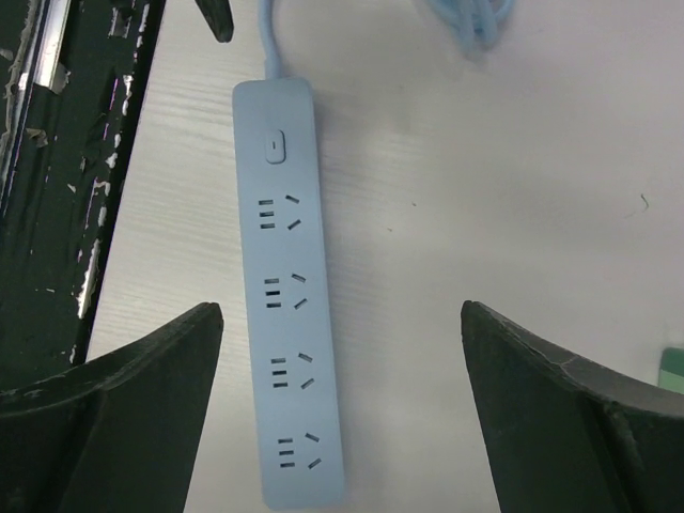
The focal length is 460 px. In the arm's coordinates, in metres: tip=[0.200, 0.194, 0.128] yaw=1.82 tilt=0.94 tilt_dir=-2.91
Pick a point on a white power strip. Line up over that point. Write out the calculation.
White power strip: at (288, 309)
Going straight down, the gripper lands at: (338, 297)
Gap right in the image ≈ -0.027 m
Gap up in the image ≈ -0.005 m
Image right, in the arm's axes = (cos(yaw), sin(yaw)) = (cos(1.82), sin(1.82)) = (-0.247, 0.969)
Image up, in the arm's axes = (-sin(yaw), cos(yaw)) = (-0.969, -0.247)
Move = gap right × image right + gap up × image up = -0.027 × (-0.247, 0.969) + (-0.005) × (-0.969, -0.247) = (0.012, -0.025) m
New position = tip + move = (0.200, 0.194) + (0.012, -0.025) = (0.212, 0.169) m
Distance to move = √(0.012² + (-0.025)²) = 0.028 m
Lined up before moving (within 0.02 m)? 0.028 ≥ 0.02, so no
